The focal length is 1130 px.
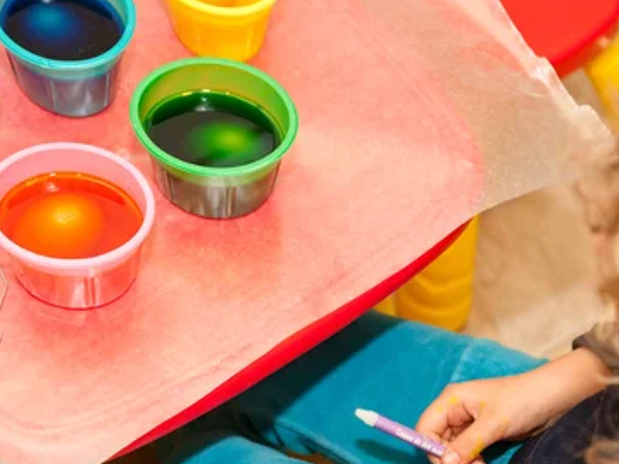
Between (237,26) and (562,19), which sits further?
(562,19)

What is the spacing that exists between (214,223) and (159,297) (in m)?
0.06

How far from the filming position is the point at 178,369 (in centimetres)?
67

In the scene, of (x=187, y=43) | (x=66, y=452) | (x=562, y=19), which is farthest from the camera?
(x=562, y=19)

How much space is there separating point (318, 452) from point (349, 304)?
211 mm

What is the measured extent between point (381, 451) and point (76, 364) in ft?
0.88

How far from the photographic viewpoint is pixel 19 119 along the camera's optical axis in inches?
29.1

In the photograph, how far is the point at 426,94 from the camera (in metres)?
0.80

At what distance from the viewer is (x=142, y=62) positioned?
0.77m

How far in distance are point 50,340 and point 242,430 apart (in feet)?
0.88

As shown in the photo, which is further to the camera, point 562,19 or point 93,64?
point 562,19

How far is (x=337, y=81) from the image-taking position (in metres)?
0.79

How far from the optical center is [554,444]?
2.31ft

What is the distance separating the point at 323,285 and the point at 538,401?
0.18m

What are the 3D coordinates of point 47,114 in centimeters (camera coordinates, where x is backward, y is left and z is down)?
(-74, 17, -8)

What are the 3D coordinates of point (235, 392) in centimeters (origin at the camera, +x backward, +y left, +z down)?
(-68, 4, 10)

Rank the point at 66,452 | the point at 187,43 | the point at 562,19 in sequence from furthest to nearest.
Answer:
1. the point at 562,19
2. the point at 187,43
3. the point at 66,452

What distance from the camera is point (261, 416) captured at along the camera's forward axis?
2.85ft

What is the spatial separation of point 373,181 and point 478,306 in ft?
1.87

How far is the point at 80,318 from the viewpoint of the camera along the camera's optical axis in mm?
678

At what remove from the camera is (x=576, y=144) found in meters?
0.80

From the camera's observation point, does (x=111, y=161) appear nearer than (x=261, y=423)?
Yes

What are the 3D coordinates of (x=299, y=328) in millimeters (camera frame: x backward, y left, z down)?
(-689, 6, 58)
